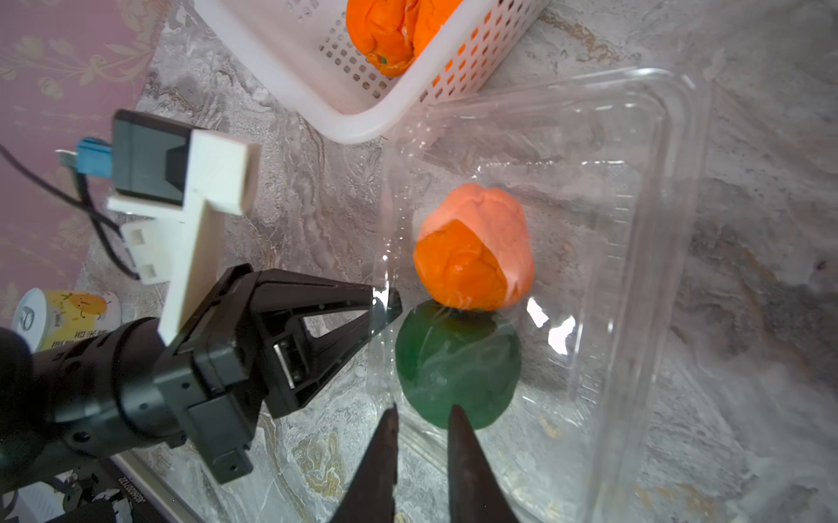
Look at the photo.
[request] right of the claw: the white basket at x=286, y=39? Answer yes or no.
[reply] no
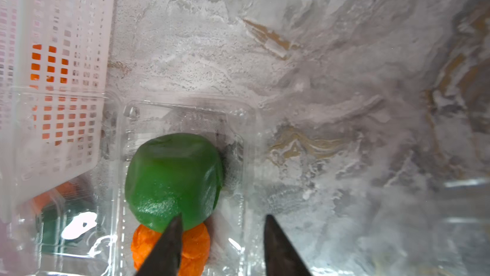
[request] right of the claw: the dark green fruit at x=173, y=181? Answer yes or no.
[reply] no
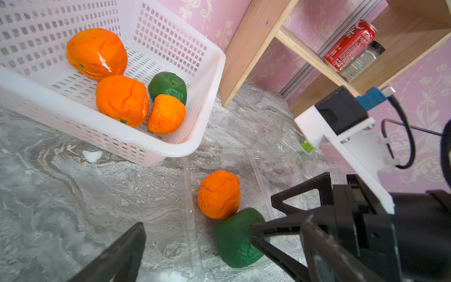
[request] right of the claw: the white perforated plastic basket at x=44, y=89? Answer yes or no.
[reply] no
